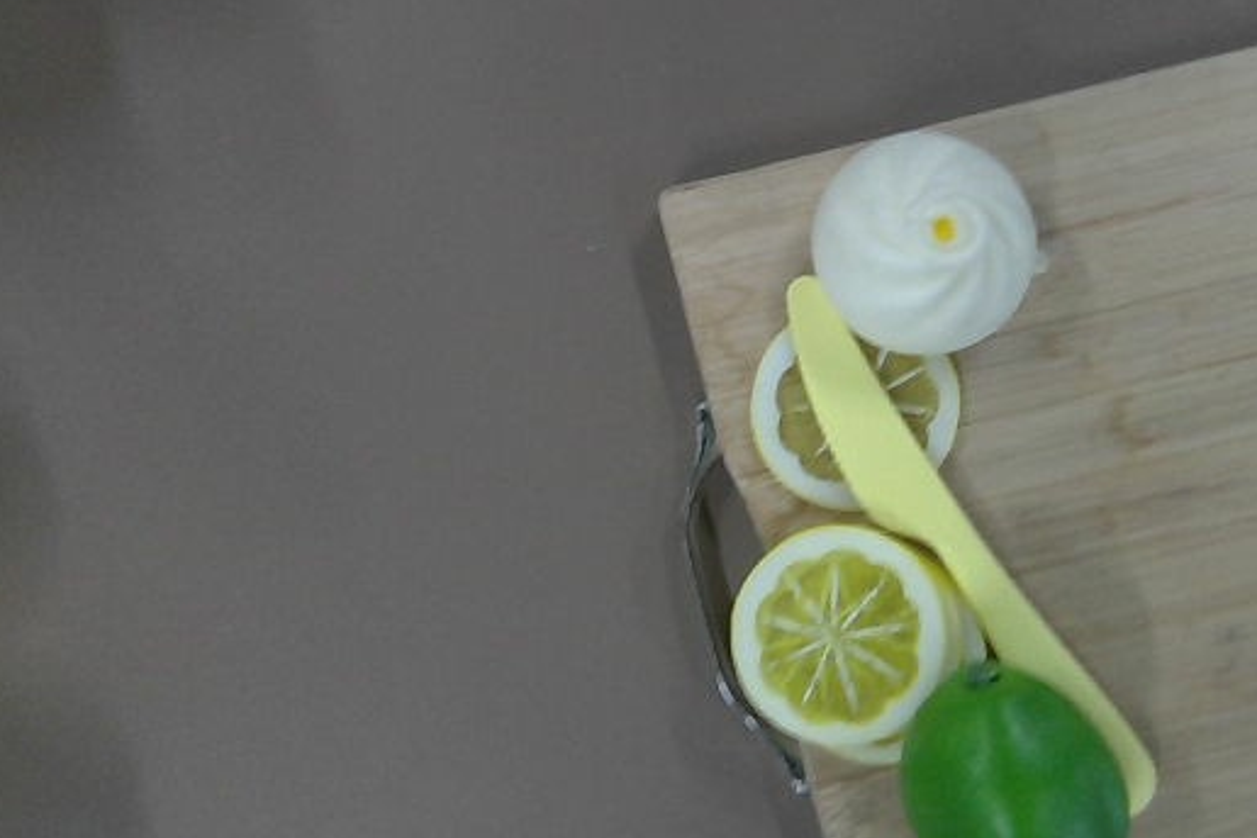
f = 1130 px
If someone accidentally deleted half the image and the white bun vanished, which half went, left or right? right
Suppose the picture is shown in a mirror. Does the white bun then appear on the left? yes
